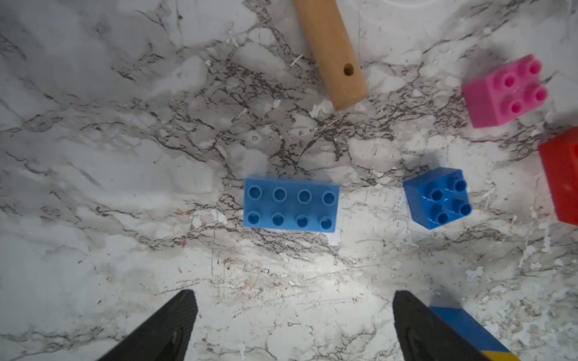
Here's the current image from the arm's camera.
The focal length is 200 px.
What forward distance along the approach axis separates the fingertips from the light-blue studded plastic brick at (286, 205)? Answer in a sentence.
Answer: The forward offset of the light-blue studded plastic brick at (286, 205) from the gripper's fingertips along the tool axis is 0.056 m.
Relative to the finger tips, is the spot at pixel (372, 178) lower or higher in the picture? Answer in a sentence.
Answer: In the picture, the spot at pixel (372, 178) appears higher than the finger tips.
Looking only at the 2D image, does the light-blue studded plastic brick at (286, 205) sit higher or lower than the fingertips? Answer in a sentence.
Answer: In the 2D image, the light-blue studded plastic brick at (286, 205) appears higher than the fingertips.
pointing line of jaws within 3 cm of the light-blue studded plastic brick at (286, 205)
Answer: Yes
